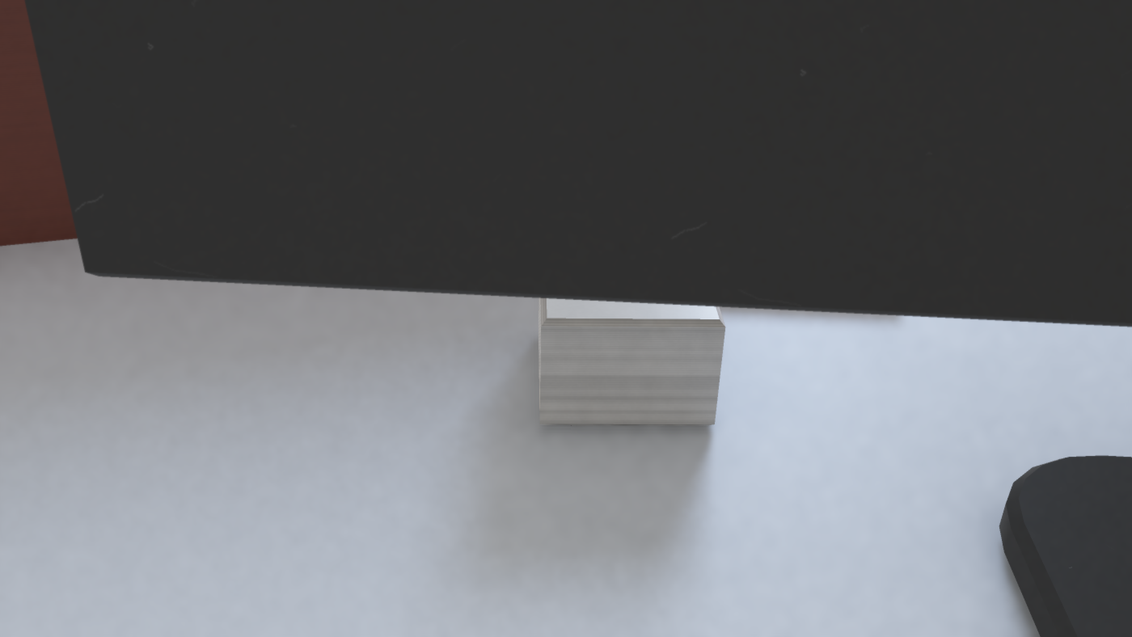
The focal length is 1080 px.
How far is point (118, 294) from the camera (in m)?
0.302
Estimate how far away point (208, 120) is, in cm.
11.2
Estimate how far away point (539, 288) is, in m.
0.120
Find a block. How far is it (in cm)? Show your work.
Position in the image: (628, 363)
Edges: (539, 361), (721, 363)
Size in pixels = sqrt((721 - 539)**2 + (363 - 361)**2) = 182 px
True size ~ 4.1 cm
Distance = focal length * true size / size in pixels = 1080 * 4.1 / 182 = 24.3 cm
